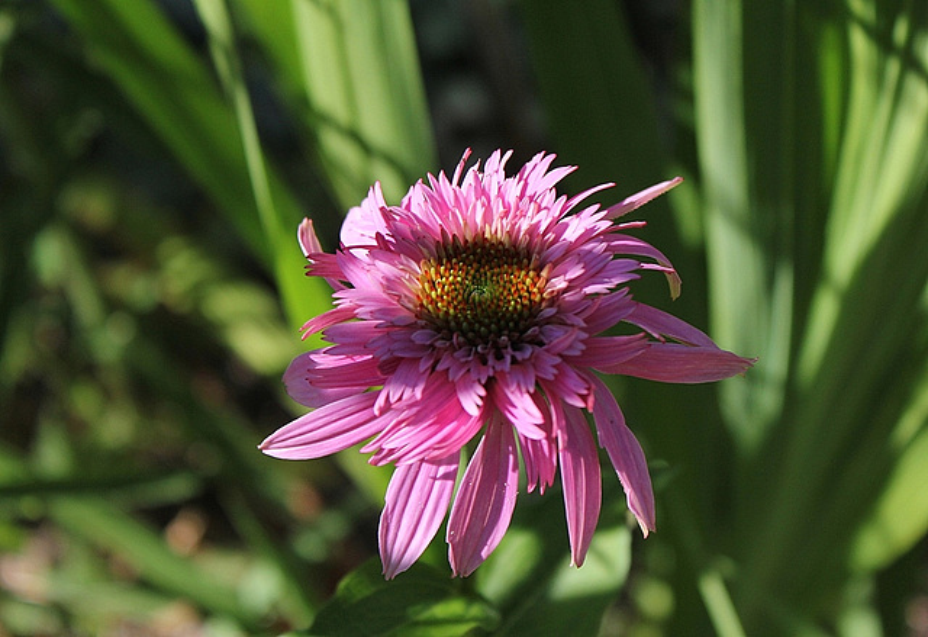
- the long pink petal located at [483, 499] measured width: 0.9 cm
- the flower center located at [482, 290] measured width: 2.2 cm
